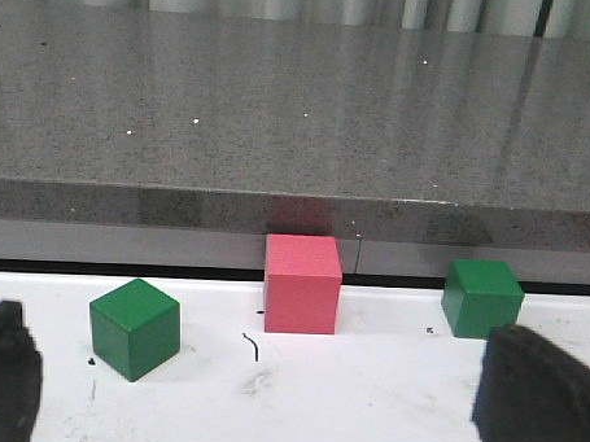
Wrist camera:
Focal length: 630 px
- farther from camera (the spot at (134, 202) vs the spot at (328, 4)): the spot at (328, 4)
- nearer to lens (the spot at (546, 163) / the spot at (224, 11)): the spot at (546, 163)
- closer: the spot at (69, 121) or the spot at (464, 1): the spot at (69, 121)
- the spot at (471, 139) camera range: 68.2 centimeters
